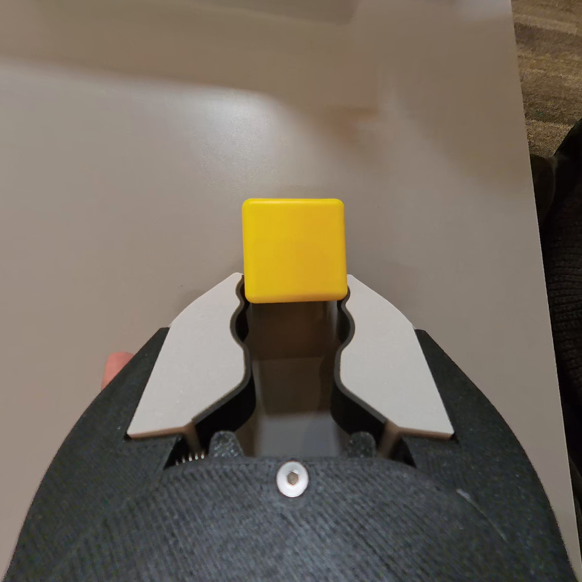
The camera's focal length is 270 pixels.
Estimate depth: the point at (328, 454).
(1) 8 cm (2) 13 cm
(2) 13 cm
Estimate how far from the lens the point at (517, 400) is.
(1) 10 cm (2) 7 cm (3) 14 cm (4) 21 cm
(3) 14 cm
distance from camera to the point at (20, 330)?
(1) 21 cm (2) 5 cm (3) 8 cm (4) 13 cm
(4) 13 cm
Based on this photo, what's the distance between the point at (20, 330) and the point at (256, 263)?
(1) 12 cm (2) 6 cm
(1) 12 cm
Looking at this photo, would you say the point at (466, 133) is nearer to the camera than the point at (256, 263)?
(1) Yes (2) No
(2) No
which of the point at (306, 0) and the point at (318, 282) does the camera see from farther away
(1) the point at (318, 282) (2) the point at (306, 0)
(2) the point at (306, 0)
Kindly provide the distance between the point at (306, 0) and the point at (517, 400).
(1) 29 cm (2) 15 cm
(1) 29 cm
